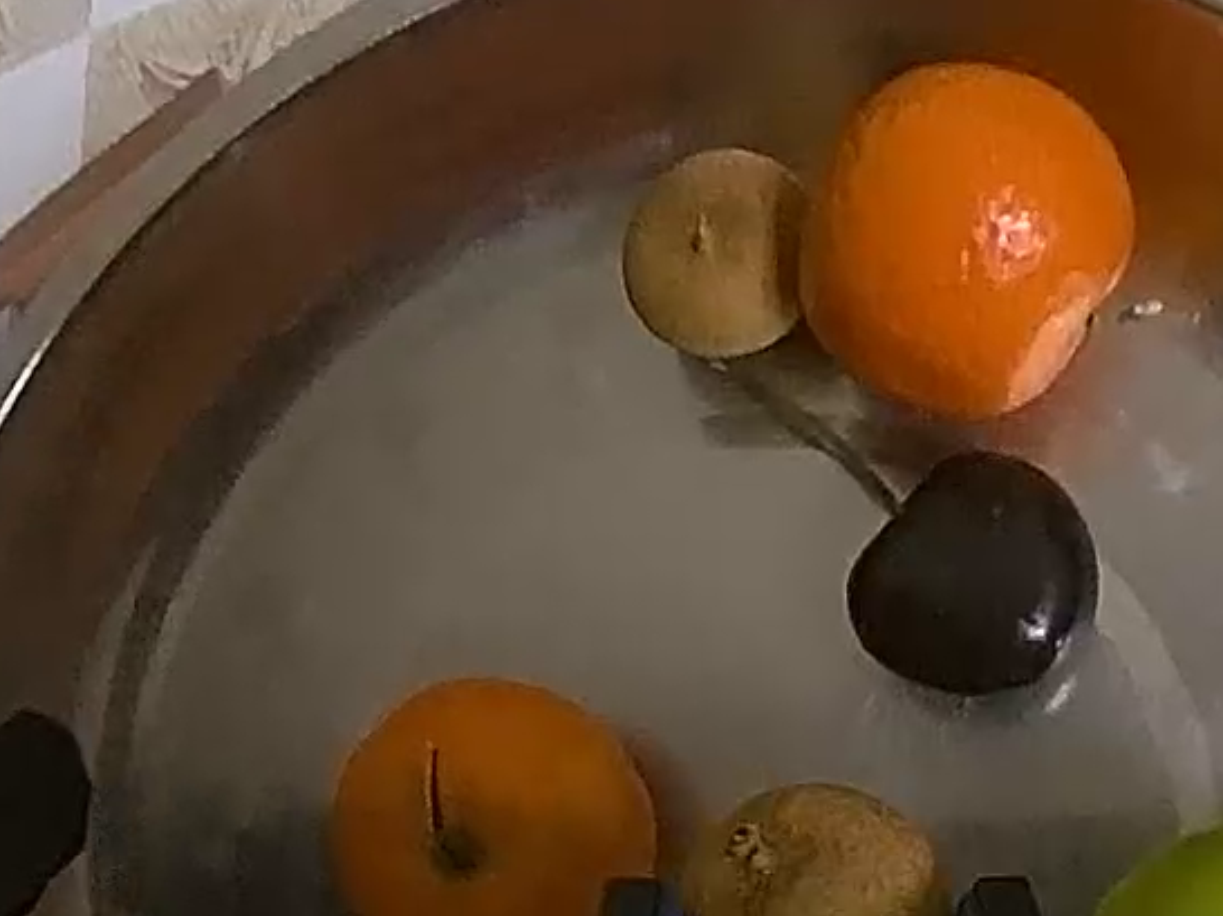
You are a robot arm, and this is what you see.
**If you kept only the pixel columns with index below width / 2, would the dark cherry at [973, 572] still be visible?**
no

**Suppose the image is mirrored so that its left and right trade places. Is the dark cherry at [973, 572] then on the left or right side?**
left

